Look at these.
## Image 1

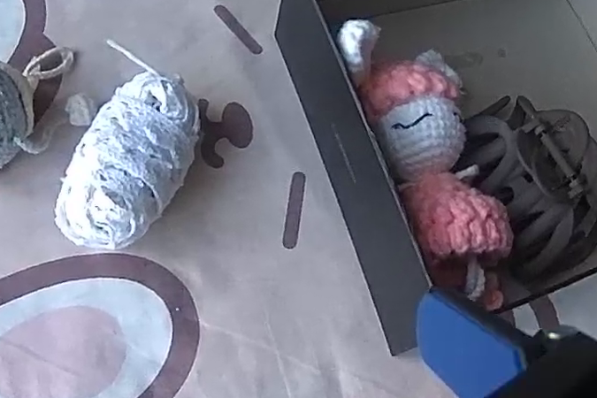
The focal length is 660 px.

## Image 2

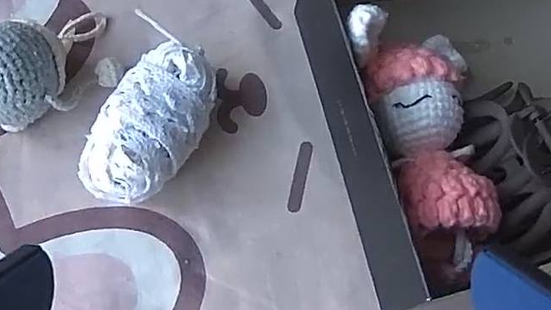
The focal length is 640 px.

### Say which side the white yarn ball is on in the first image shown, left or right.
left

